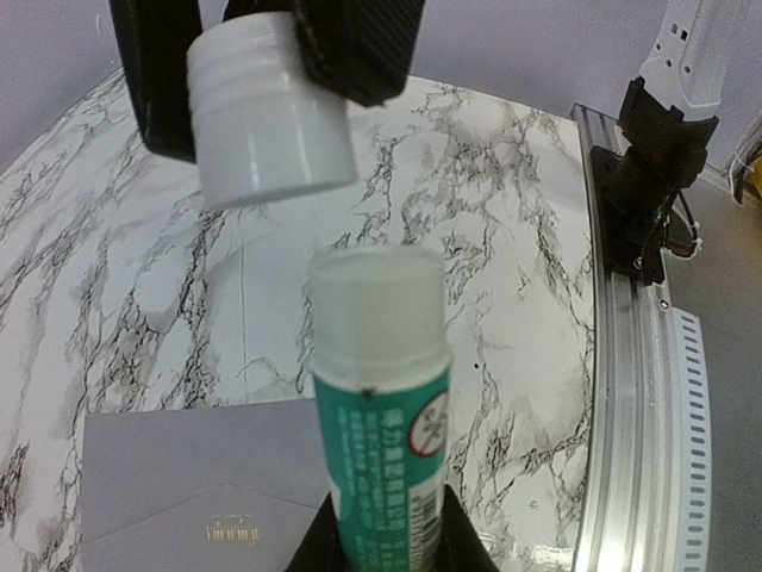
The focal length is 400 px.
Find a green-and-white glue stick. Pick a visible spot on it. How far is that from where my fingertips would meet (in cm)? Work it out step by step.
Where the fingertips would meet: pixel (392, 503), depth ≈ 9.3 cm
Green-and-white glue stick: pixel (382, 358), depth ≈ 4.4 cm
Ahead = object depth - fingertip depth = 4.4 - 9.3 = -4.9 cm
Right of the fingertips ≈ -0.2 cm
Down from the fingertips ≈ -4.6 cm
Total distance = √(ahead² + right² + down²) = √((-4.9)² + (-0.2)² + (-4.6)²) = 6.7 cm
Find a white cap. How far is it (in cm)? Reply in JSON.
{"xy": [270, 131], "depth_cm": 3.7}
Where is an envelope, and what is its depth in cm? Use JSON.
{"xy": [199, 489], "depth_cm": 20.7}
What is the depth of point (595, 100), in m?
0.493
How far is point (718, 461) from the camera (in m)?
0.237
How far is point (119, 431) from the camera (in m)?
0.217
